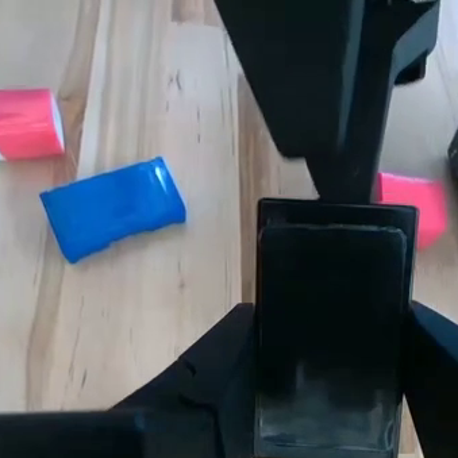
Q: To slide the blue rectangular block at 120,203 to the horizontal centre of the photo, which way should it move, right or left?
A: right
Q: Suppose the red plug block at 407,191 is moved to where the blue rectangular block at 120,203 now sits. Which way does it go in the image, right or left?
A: left
